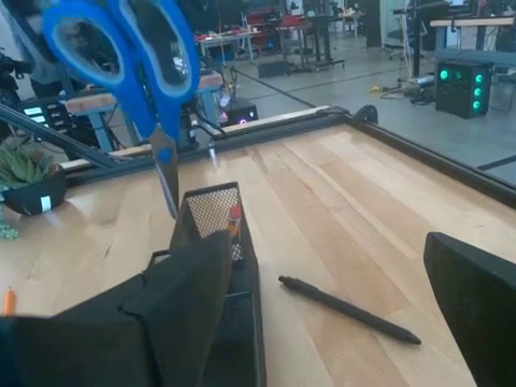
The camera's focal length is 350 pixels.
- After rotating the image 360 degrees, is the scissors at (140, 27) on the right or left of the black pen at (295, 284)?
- left
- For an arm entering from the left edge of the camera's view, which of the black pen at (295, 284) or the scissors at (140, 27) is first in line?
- the scissors
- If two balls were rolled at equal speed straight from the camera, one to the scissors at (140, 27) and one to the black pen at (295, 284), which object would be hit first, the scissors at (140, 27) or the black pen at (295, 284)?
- the scissors
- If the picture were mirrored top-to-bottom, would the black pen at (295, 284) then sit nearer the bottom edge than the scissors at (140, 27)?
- no
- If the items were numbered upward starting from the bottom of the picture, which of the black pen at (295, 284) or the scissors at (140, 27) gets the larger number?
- the scissors
